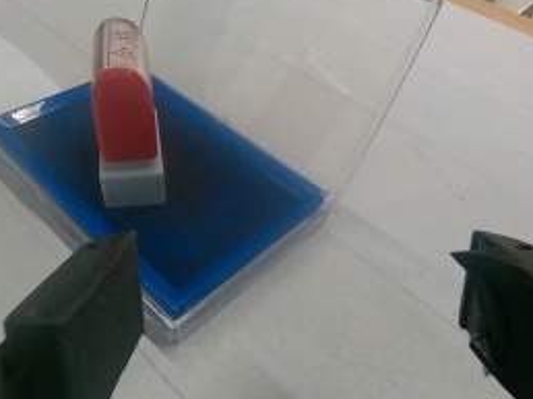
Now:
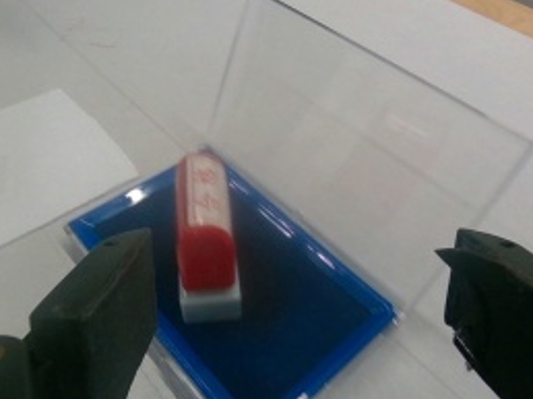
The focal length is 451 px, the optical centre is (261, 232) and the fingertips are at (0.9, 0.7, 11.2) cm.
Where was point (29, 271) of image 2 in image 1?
out of view
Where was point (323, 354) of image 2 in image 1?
[249, 231]
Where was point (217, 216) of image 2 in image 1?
[134, 64]
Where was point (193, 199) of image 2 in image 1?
[108, 51]
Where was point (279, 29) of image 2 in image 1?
out of view
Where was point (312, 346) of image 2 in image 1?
[239, 224]
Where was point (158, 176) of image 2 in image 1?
[81, 86]
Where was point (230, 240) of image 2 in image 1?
[150, 98]
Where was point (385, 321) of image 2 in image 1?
[312, 205]
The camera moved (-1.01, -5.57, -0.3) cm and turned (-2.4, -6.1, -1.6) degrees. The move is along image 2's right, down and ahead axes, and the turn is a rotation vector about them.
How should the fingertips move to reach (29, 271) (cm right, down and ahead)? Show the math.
Match in image 1: out of view, so can't triangulate
Depth ≈ 21.1 cm
Right of the camera = (x − centre x) × depth ÷ focal length = (29 − 261) × 21.1 ÷ 451 = -10.9 cm
Down from the camera = (y − centre y) × depth ÷ focal length = (271 − 232) × 21.1 ÷ 451 = 1.8 cm
From the fingertips = (right, down, depth) − fingertips = (-10.9, 1.8, 21.1) − (0.9, 0.7, 11.2) = (-11.8, 1.1, 9.9) cm
Between the fingers? no
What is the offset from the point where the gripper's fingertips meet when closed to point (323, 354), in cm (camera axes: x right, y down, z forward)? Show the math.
Match in image 1: (249, 231)
Lens distortion: small
Corrected for the turn = (249, 231) rotated by (2.4, 6.1, 1.6) degrees = (297, 212)
Disparity in y = 212 − 354 = -142 px
Pixels from centre = 212 − 232 = -20 px
Depth = (focal length × move down − pixels from centre × move ahead) ÷ disparity = (451 × (-5.57) − (-20) × (-0.3)) ÷ (-142) = (-2512.07 − 6) ÷ (-142) = -2518.07 ÷ (-142) = 17.7 cm
Right of the camera = (x − centre x) × depth ÷ focal length = (323 − 261) × 17.7 ÷ 451 = 2.4 cm
Down from the camera = (y − centre y) × depth ÷ focal length = (354 − 232) × 17.7 ÷ 451 = 4.8 cm
From the fingertips = (right, down, depth) − fingertips = (2.4, 4.8, 17.7) − (0.9, 0.7, 11.2) = (1.5, 4.1, 6.5) cm
Between the fingers? no
